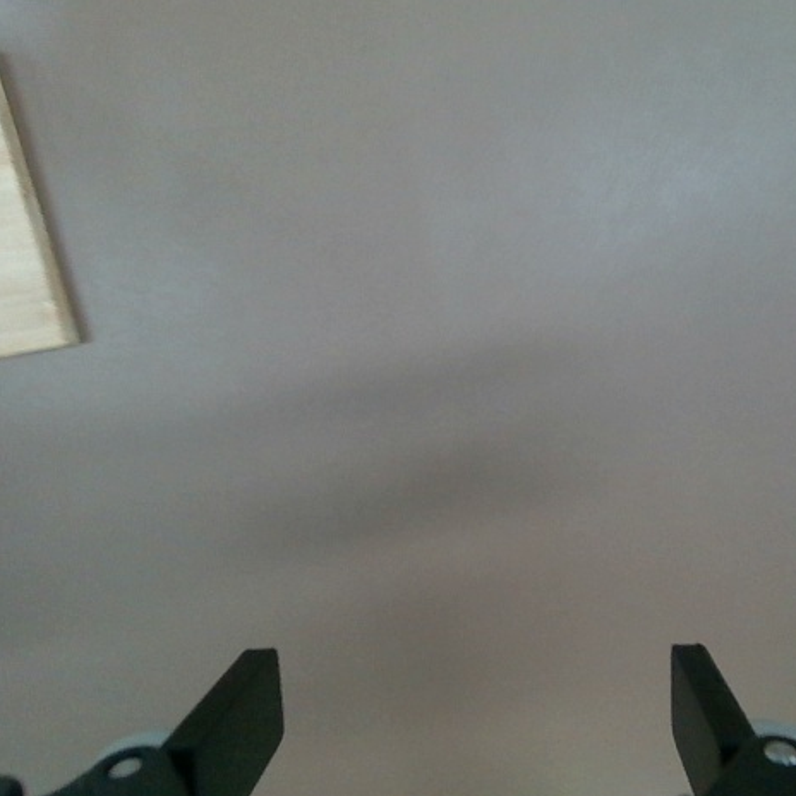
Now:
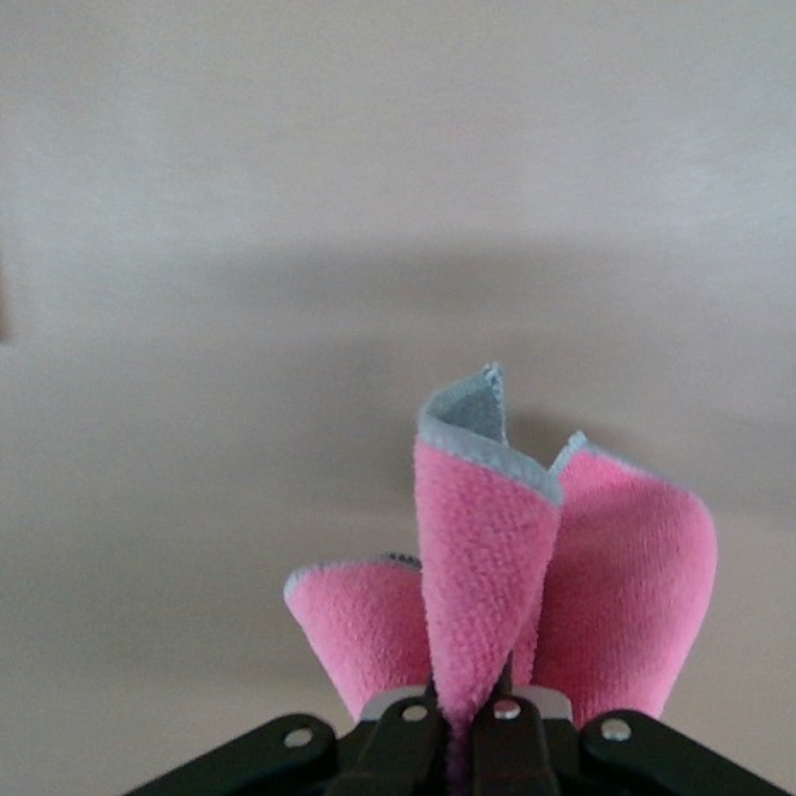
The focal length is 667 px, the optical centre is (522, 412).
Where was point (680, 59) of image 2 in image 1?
[496, 55]
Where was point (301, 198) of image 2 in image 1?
[282, 194]
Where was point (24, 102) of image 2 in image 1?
[93, 174]
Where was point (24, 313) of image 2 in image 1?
[111, 315]
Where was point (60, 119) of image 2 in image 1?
[118, 179]
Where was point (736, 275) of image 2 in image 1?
[565, 178]
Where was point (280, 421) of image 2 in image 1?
[297, 347]
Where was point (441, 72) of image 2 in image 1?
[354, 96]
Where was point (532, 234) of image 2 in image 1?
[433, 182]
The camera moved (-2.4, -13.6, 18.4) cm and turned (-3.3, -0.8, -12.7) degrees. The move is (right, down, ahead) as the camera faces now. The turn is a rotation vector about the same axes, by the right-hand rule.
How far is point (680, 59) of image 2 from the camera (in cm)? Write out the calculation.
Same point in image 1: (496, 55)
Lens distortion: small
Corrected for the turn = (496, 55) rotated by (3.3, 0.8, 12.7) degrees = (591, 8)
Parallax in x = 591 − 680 = -89 px
Pixels from centre = 591 − 522 = 69 px
Depth = (focal length × move right − pixels from centre × move ahead) / parallax = (667 × (-2.4) − 69 × 18.4) / (-89) = (-1600.8 − 1269.6) / (-89) = -2870.4 / (-89) = 32.3 cm
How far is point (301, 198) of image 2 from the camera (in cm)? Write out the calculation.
Same point in image 1: (282, 194)
Lens distortion: small
Corrected for the turn = (282, 194) rotated by (3.3, 0.8, 12.7) degrees = (346, 104)
Parallax in y = 104 − 198 = -94 px
Pixels from centre = 104 − 412 = -308 px
Depth = (focal length × move down − pixels from centre × move ahead) / parallax = (667 × (-13.6) − (-308) × 18.4) / (-94) = (-9071.2 − (-5667.2)) / (-94) = -3404 / (-94) = 36.2 cm
